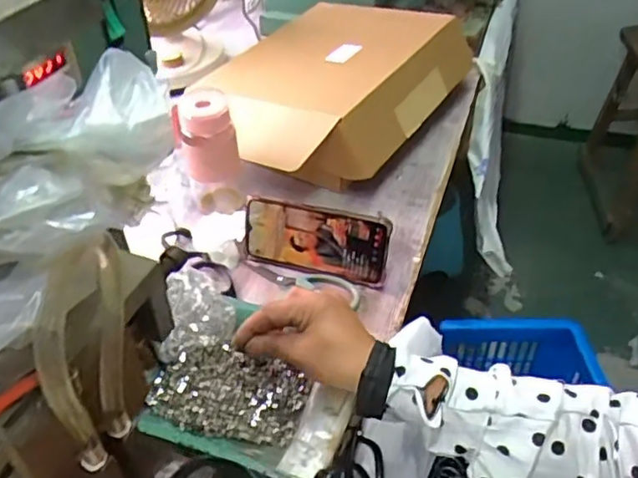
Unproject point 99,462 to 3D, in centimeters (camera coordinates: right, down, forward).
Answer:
(-8.8, 9.0, 24.1)

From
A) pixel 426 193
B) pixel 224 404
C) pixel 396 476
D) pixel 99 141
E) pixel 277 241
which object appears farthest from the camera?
pixel 426 193

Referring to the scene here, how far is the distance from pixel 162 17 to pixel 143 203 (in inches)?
37.63

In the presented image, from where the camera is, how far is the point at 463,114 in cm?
94.7

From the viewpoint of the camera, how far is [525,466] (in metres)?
0.413

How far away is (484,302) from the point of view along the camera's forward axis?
1.714 meters

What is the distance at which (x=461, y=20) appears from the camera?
1020 millimetres

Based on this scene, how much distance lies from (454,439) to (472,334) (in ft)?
2.143

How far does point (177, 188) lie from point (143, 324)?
1.832ft

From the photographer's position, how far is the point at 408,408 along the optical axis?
0.440m

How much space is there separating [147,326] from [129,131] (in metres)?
0.146

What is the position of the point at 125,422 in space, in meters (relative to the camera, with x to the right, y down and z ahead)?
(-0.082, 0.078, 0.253)

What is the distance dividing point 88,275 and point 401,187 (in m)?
0.639

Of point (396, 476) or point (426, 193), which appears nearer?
point (396, 476)

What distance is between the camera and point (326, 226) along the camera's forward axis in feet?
2.148

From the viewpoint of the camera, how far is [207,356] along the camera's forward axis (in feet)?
1.660

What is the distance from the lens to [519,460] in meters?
0.414

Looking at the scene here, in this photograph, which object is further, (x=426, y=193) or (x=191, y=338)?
(x=426, y=193)

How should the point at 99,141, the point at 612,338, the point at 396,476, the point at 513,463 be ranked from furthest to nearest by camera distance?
the point at 612,338 > the point at 396,476 > the point at 513,463 > the point at 99,141

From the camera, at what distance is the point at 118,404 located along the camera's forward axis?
0.802 ft

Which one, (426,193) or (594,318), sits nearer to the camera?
(426,193)

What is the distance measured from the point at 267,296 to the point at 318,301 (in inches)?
8.92

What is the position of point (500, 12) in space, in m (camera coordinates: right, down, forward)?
(0.346, -0.433, 1.138)
